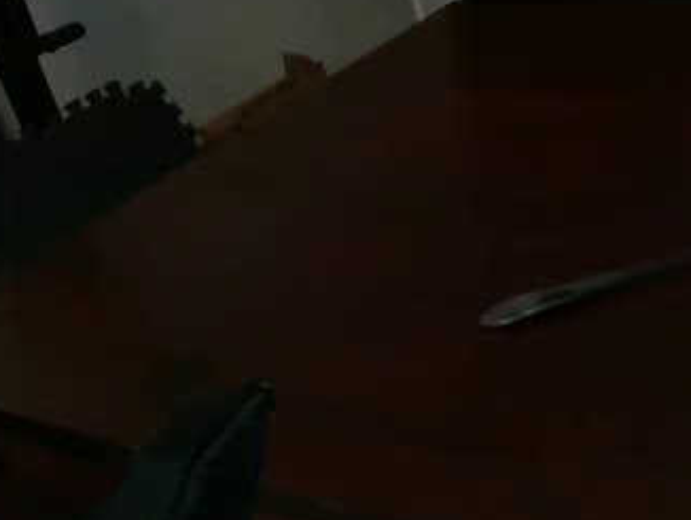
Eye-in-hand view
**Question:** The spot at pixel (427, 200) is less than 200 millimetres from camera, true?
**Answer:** no

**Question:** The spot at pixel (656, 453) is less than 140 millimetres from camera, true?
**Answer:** no

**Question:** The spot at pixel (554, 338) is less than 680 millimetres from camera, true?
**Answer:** yes

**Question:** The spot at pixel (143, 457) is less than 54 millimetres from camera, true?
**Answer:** no

